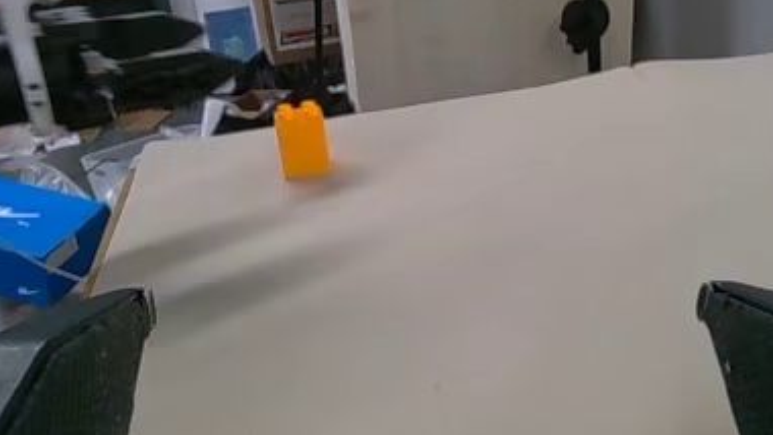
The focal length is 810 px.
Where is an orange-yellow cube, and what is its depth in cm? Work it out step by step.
Pixel: (304, 133)
Endpoints: (297, 108), (309, 178)
Size in the image = √((309 - 297)² + (178 - 108)²) = 71 px
Actual size ≈ 4.7 cm
Distance from the camera = focal length · actual size / size in the image = 810 · 4.7 / 71 = 53.6 cm
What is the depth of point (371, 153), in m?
0.560
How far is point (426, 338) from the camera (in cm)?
34.6
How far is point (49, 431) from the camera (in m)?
0.072
